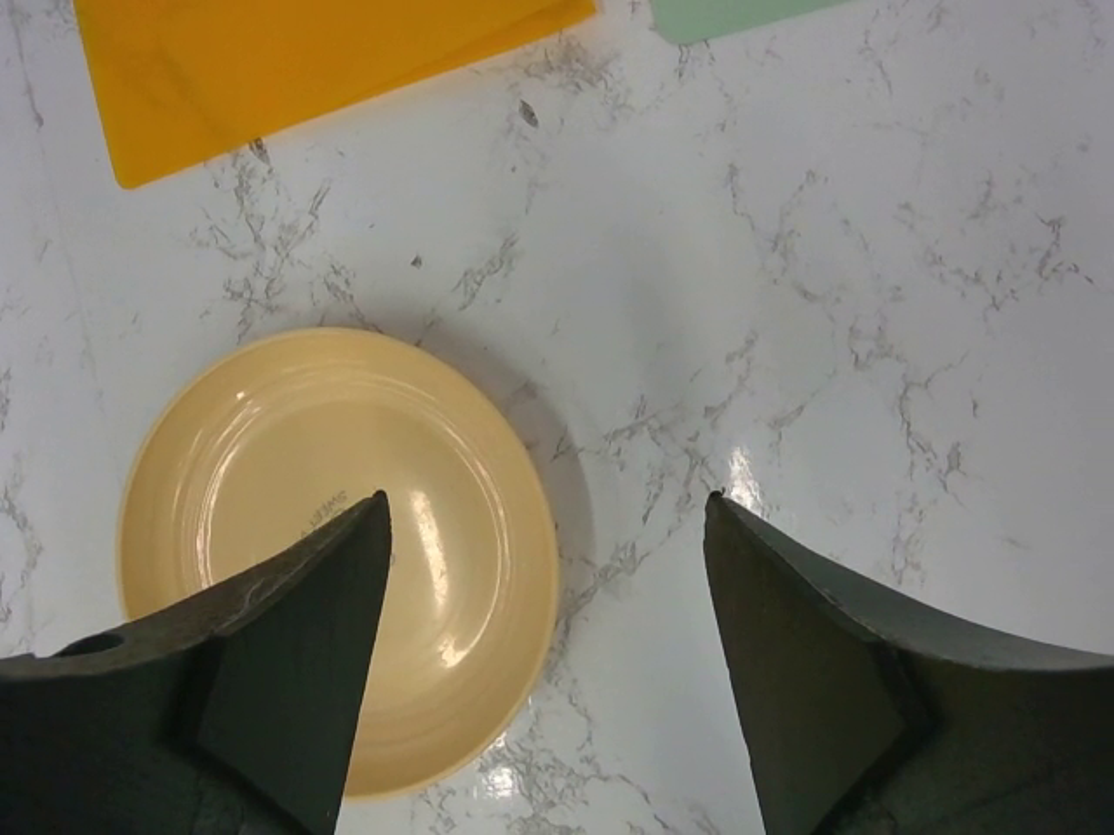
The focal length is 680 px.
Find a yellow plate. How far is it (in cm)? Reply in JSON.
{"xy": [310, 421], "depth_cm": 30.3}
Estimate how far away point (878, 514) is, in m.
0.273
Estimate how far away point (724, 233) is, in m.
0.282
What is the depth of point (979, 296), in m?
0.267
